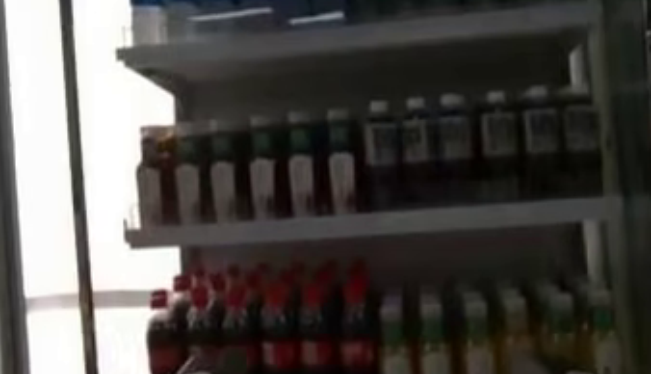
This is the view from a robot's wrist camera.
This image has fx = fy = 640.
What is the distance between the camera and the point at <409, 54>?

1.28 m

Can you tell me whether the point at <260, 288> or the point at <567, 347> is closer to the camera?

The point at <567, 347>

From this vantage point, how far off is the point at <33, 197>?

1.91 m

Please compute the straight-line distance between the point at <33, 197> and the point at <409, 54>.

1.25 m

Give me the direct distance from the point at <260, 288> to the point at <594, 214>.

0.64 m

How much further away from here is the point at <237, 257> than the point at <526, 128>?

0.38 m

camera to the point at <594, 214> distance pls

1.07 m

